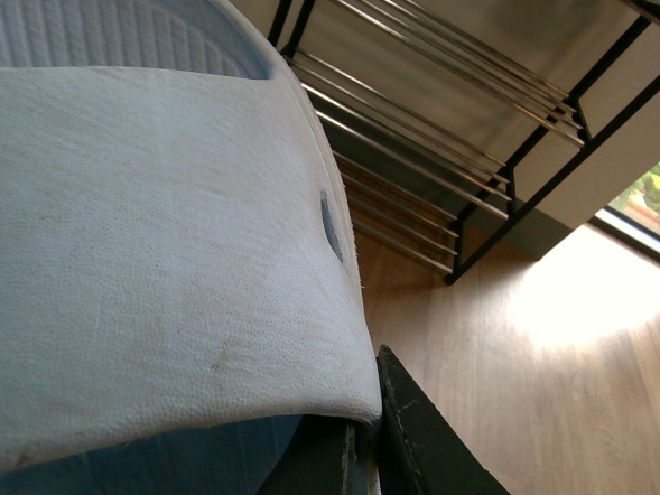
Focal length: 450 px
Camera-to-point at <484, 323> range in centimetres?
about 86.0 cm
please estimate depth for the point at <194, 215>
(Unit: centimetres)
about 6.8 cm
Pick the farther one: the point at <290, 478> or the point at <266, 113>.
the point at <266, 113>
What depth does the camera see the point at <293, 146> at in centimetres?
about 9.4 cm
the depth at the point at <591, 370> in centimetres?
about 90.2 cm
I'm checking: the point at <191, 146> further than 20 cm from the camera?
no
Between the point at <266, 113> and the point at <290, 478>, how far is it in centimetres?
about 6.7 cm
